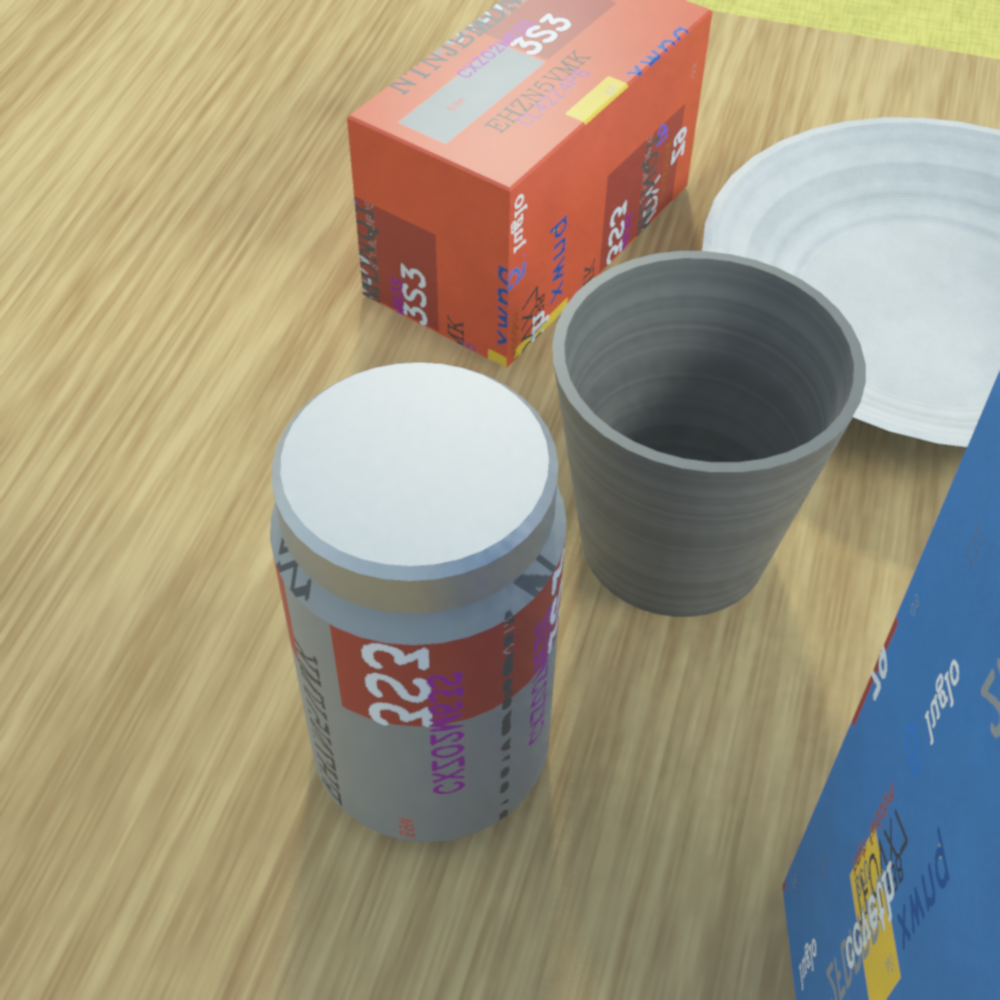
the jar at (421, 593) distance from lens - 0.26 m
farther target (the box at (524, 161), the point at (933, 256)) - the point at (933, 256)
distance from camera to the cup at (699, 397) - 0.39 m
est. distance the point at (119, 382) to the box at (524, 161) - 0.15 m
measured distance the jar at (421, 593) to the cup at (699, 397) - 0.16 m
